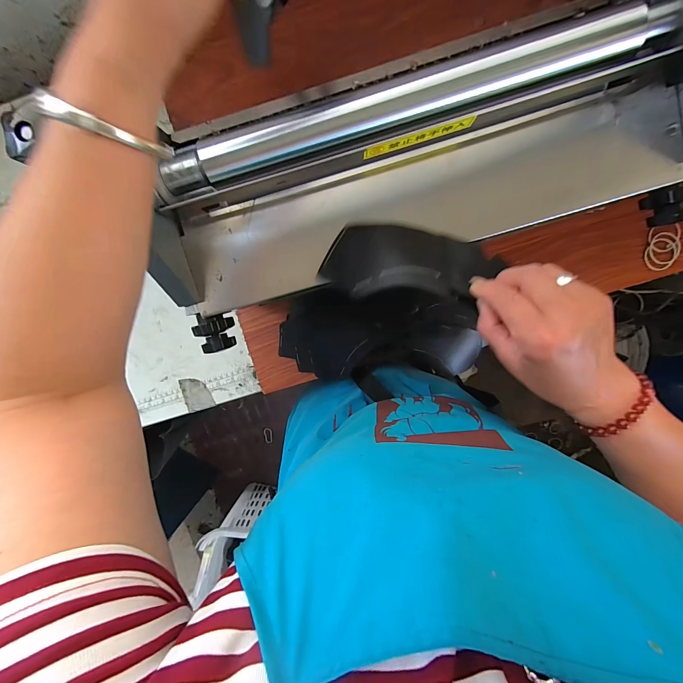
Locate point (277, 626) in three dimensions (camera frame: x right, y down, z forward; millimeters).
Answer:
(-28, 123, 146)

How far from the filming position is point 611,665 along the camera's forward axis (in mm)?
138

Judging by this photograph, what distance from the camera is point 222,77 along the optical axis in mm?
490

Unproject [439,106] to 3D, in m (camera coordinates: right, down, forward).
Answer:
(0.091, -0.218, 0.314)

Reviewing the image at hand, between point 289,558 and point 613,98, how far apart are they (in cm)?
46.6

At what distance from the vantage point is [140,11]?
15.7 centimetres

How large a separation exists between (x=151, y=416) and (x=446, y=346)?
0.502m

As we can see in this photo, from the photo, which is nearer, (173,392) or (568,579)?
(568,579)

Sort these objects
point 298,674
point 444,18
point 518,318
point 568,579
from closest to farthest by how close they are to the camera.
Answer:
point 298,674
point 568,579
point 518,318
point 444,18

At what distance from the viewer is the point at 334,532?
0.177m

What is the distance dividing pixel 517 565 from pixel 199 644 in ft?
0.479

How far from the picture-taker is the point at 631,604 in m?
0.156

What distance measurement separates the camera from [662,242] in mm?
510

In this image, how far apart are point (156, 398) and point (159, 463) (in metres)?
0.136

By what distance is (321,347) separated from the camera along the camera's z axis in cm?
51.3

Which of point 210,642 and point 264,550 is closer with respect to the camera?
point 210,642

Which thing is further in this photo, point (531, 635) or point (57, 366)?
point (57, 366)

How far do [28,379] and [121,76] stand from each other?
0.160 metres

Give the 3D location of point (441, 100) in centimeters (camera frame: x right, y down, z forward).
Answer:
(9.3, -22.2, 31.2)

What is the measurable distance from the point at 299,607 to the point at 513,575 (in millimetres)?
99

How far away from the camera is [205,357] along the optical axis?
0.566 meters

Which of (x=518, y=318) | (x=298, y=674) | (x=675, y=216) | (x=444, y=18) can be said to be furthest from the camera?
(x=444, y=18)

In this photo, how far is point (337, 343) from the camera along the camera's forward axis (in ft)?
1.656
